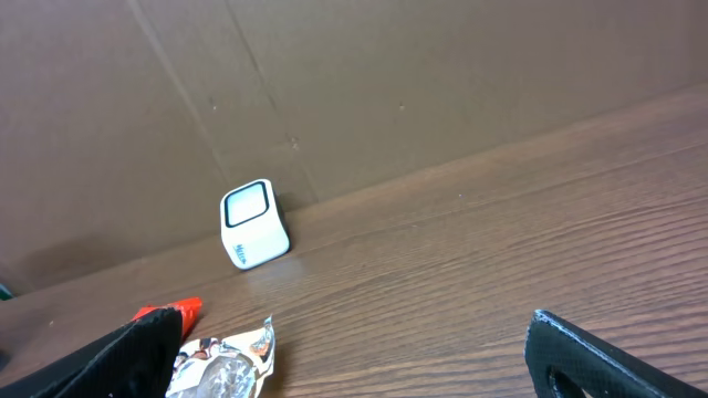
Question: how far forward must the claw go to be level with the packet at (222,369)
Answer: 15.5 centimetres in the pointing direction.

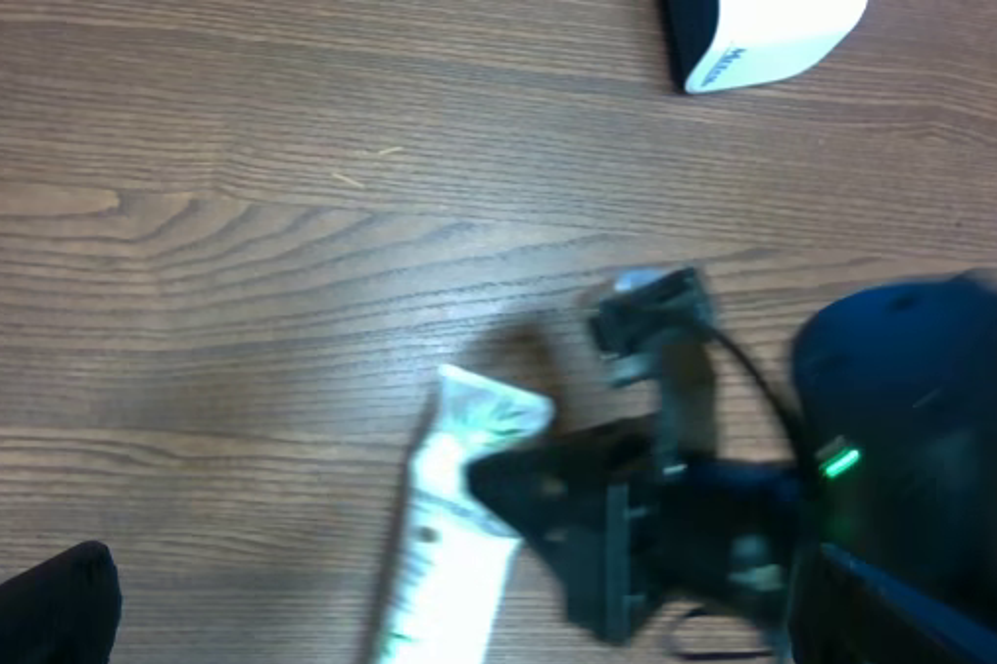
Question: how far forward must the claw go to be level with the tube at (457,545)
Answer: 17.5 centimetres in the pointing direction.

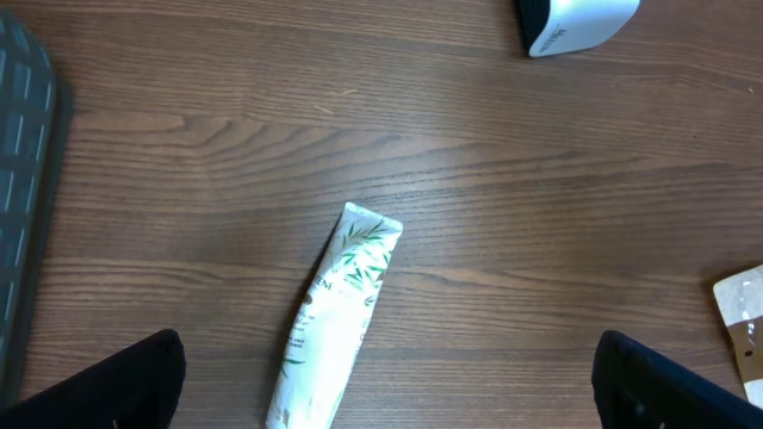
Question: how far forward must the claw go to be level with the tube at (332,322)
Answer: 15.6 centimetres in the pointing direction.

